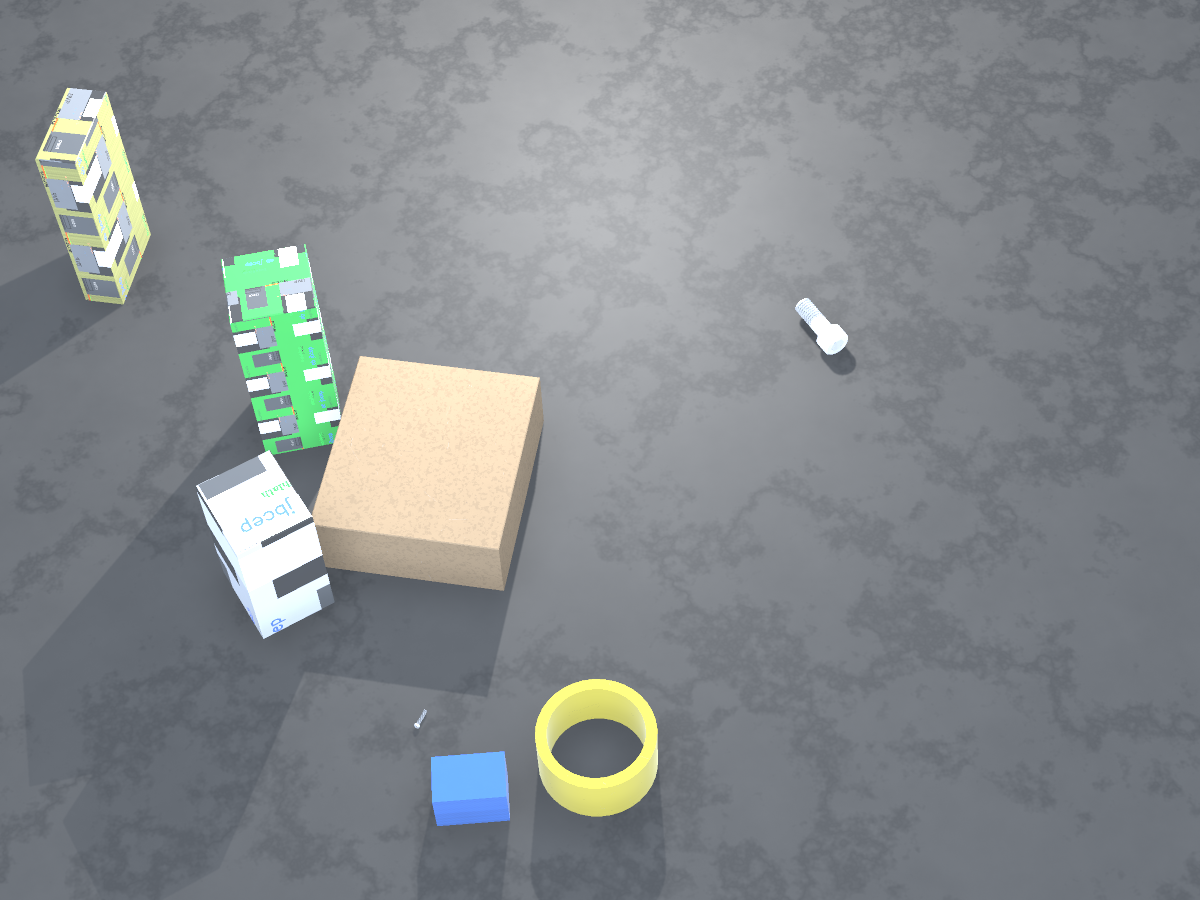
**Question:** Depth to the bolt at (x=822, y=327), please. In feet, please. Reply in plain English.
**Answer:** That's 6.1 ft.

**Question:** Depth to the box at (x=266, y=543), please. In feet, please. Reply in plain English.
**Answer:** That's 5.3 ft.

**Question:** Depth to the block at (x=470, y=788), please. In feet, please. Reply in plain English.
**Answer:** That's 5.2 ft.

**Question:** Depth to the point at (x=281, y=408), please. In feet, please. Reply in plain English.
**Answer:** That's 5.8 ft.

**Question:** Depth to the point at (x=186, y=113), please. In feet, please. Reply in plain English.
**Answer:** That's 6.8 ft.

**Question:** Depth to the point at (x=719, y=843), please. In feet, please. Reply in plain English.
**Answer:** That's 5.2 ft.

